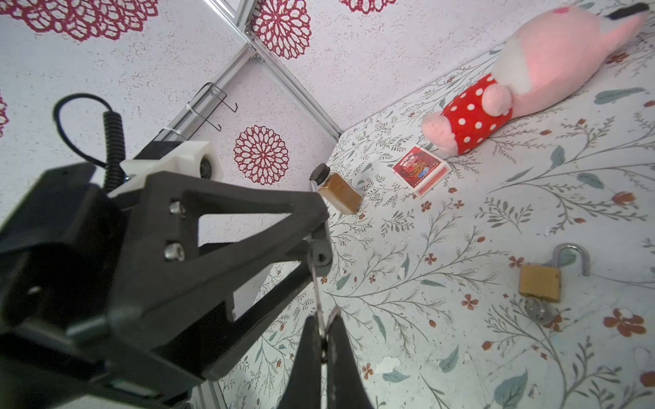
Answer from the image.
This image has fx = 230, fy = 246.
Any idea how far point 184,154 is from point 510,229 in inches?
=> 11.8
I want to know how far point 197,278 is from the camera. I need it in inches.
=> 2.9
Does point 393,172 or point 184,353 sit farther from the camera?
=> point 393,172
Camera-to-point 184,154 range in inches?
=> 6.0
Guess how far point 597,373 is from the lens. I need it in inches.
=> 5.8
Does point 321,78 lie beyond 20 inches of the camera? Yes or no?
=> Yes.
What's the range from the camera to point 510,229 in inches?
=> 9.2
